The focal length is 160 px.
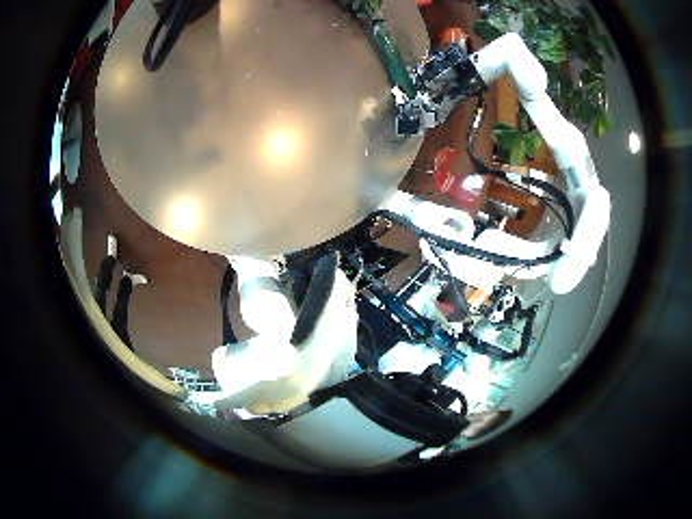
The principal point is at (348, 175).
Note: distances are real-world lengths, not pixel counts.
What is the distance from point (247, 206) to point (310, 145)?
0.166 meters

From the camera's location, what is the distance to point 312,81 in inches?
11.06

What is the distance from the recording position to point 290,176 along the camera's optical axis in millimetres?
305

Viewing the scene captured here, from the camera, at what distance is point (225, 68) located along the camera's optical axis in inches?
7.48

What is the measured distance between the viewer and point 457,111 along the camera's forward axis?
2214mm

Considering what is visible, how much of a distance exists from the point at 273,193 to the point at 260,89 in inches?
7.39

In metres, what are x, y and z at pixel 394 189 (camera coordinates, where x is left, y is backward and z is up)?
(-0.143, -0.499, -0.042)

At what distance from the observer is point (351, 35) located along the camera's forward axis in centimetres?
29.5

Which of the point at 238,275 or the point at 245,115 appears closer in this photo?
the point at 245,115

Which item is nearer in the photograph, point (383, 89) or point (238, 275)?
point (238, 275)

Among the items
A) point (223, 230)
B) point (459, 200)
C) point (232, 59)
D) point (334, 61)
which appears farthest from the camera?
point (459, 200)

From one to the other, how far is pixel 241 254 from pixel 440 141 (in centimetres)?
237.6

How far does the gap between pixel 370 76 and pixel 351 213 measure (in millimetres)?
342

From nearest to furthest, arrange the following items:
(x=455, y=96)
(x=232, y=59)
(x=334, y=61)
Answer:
(x=232, y=59)
(x=334, y=61)
(x=455, y=96)

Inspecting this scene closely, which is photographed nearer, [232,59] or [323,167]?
[232,59]

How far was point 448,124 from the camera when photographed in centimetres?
211.2

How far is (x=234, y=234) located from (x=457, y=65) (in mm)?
565

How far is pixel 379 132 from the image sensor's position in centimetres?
40.8

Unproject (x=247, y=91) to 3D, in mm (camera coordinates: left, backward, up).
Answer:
(167, -223, 138)

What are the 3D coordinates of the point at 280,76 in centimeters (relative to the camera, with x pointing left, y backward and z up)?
(12.0, -24.6, 17.4)

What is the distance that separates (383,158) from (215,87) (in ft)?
1.329

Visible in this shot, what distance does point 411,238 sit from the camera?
2.351m

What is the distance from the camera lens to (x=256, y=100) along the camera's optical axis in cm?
23.6
